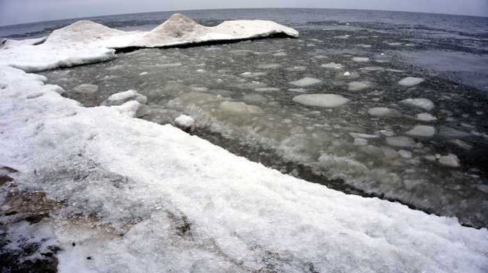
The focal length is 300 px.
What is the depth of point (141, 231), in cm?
183.4
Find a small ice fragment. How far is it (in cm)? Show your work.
Position in the image: (321, 99)
Edges: (293, 99), (348, 100)
Size in the image = √((348 - 293)² + (100 - 99)²) = 55 px
True size ≈ 70.0 cm
Distance = focal length · true size / size in the image = 300 · 70.0 / 55 = 381.8 cm
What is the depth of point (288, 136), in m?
2.967
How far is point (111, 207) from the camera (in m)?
2.000
